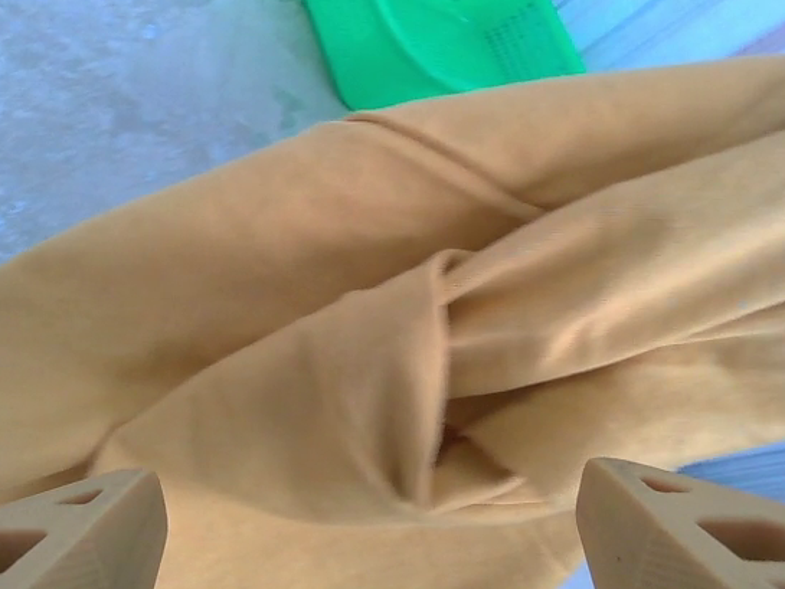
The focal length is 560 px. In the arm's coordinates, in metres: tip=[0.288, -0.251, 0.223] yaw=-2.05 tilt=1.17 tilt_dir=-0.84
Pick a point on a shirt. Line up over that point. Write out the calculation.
Shirt: at (339, 359)
Going straight down, the gripper lands at: (37, 576)
Error right in the picture ≈ 0.010 m
Error up in the picture ≈ 0.035 m
Picture right, in the arm's axes = (cos(yaw), sin(yaw)) = (cos(-2.05), sin(-2.05)) = (-0.461, -0.887)
Picture up, in the arm's axes = (-sin(yaw), cos(yaw)) = (0.887, -0.461)
Move = error right × picture right + error up × picture up = 0.010 × (-0.461, -0.887) + 0.035 × (0.887, -0.461) = (0.026, -0.025) m
Goal = tip + move = (0.288, -0.251) + (0.026, -0.025) = (0.314, -0.276) m
Distance to move = √(0.026² + (-0.025)²) = 0.036 m
Lined up before moving (within 0.02 m)? 0.036 ≥ 0.02, so no
